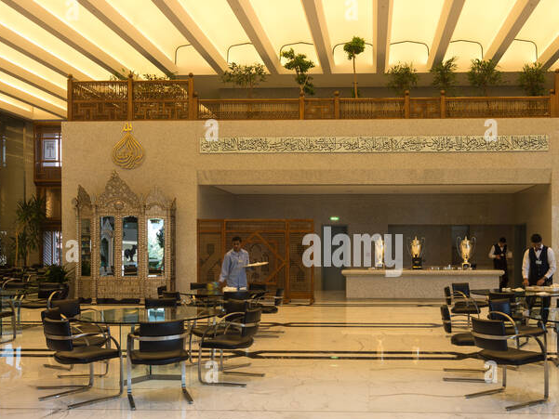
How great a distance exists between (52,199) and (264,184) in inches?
413

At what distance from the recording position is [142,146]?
46.6 ft

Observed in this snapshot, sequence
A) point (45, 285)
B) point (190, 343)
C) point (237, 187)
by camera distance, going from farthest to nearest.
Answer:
point (237, 187) > point (45, 285) > point (190, 343)

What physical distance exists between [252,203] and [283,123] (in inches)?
205

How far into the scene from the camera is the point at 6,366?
6.97 metres

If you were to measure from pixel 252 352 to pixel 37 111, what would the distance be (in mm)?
16138

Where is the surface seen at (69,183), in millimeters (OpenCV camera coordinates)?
(-4400, -478, 14289)

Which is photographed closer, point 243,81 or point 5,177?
point 243,81

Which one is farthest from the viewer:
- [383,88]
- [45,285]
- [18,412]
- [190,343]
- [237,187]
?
[383,88]

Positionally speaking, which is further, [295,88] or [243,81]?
[295,88]

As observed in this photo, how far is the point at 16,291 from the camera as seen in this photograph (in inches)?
381

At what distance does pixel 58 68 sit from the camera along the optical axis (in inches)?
676

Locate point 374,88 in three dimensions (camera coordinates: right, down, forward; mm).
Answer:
(2823, -3468, 18950)

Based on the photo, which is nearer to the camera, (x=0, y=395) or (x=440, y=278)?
(x=0, y=395)

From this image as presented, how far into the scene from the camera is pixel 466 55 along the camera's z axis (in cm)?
1673

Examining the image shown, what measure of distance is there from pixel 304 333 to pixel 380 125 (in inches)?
233

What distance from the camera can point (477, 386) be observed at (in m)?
5.50

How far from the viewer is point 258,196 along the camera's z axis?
1855cm

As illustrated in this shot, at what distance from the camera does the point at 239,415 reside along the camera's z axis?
4.65 meters

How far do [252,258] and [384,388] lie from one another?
9270mm

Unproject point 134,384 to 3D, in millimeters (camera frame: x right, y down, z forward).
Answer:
(-1338, 1637, 5926)

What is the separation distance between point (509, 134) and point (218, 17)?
7.00m

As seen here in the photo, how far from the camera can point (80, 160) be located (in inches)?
565
